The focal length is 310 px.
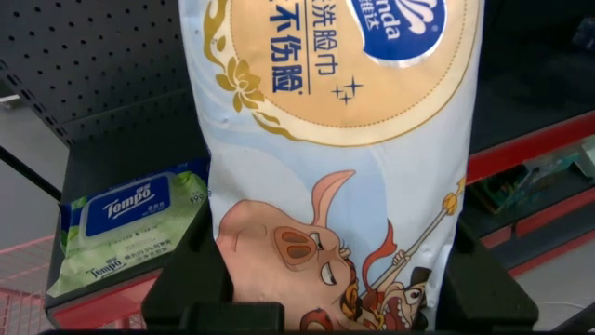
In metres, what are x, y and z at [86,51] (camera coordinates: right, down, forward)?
(-0.300, -0.173, 0.442)

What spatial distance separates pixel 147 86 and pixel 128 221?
264mm

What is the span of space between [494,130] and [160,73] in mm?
528

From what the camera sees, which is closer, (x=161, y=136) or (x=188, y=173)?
(x=188, y=173)

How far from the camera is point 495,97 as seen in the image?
51.0cm

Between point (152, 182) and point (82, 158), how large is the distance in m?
0.212

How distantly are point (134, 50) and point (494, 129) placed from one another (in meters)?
0.555

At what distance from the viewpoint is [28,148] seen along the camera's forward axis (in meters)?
1.875

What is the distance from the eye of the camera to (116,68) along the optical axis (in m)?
0.470

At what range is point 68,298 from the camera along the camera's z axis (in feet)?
1.119

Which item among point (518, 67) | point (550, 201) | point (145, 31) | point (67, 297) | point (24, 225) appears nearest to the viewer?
point (67, 297)

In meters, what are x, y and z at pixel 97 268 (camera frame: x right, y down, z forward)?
(-0.215, 0.105, 0.334)

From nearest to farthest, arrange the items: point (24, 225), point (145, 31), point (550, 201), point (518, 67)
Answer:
point (145, 31), point (518, 67), point (550, 201), point (24, 225)

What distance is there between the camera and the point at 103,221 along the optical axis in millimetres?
341

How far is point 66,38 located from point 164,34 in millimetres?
126

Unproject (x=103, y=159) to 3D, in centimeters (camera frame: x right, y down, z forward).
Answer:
(-30.5, -1.9, 48.9)

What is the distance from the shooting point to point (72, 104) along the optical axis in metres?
0.485

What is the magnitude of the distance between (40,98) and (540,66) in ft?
2.763

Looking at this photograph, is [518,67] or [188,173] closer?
[188,173]

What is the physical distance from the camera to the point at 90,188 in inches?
17.67

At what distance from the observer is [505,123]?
0.470 metres

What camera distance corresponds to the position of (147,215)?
13.30 inches

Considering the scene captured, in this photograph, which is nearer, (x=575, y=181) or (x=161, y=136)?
(x=161, y=136)
